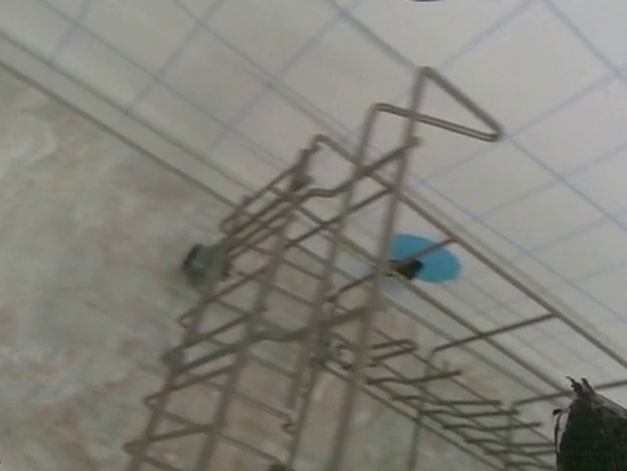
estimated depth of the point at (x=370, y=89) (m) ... 0.440
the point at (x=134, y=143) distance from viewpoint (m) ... 0.476
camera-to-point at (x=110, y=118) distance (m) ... 0.477
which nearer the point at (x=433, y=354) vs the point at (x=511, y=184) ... point at (x=511, y=184)
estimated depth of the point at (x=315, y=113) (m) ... 0.468
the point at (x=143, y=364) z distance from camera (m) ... 0.409
